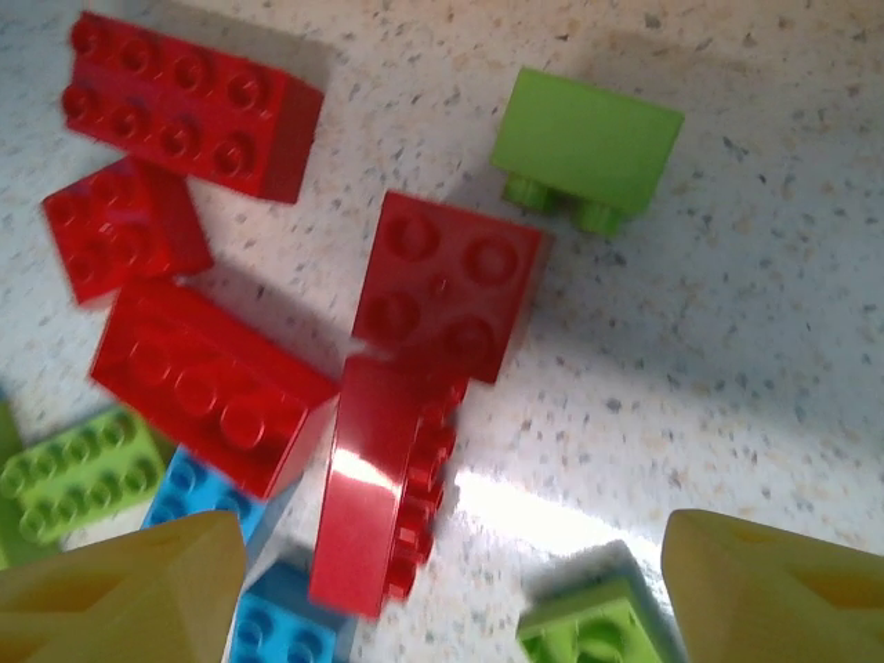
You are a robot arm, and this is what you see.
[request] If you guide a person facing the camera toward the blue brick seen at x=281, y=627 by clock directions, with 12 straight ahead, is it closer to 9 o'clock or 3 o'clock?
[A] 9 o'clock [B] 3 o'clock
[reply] [B]
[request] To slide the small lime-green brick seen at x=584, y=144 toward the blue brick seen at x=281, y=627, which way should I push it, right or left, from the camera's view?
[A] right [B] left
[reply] [B]
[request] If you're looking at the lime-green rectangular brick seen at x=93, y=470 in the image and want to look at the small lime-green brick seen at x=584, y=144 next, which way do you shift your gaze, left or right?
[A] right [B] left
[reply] [A]
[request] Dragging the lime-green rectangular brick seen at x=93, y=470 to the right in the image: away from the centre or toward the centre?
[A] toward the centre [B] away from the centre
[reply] [A]
